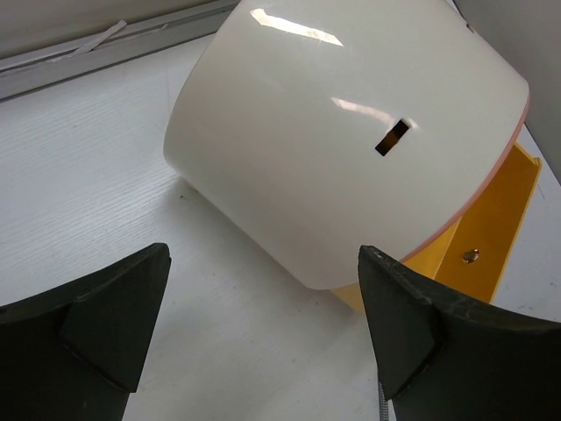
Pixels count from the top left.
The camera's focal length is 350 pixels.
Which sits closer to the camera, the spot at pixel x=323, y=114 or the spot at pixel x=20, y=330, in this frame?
The spot at pixel x=20, y=330
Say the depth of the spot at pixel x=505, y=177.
358mm
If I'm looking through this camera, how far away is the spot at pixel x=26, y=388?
67mm
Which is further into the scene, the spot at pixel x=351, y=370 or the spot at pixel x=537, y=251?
The spot at pixel x=537, y=251
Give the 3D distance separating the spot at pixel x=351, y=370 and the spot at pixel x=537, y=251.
392mm
